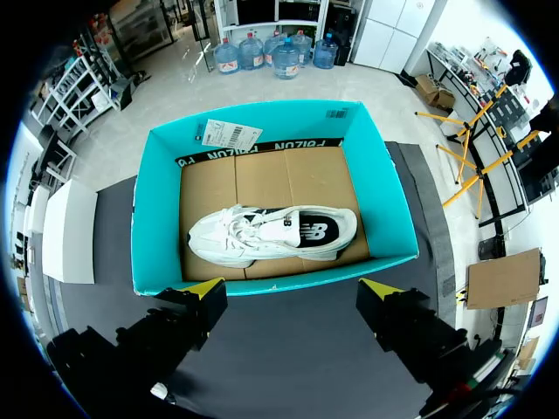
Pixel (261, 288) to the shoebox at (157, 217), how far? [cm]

22.8

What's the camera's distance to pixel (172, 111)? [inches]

55.5

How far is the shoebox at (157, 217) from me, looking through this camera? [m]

0.262

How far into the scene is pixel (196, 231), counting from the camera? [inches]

11.3

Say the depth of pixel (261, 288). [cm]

19.8

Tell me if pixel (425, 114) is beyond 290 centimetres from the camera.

No

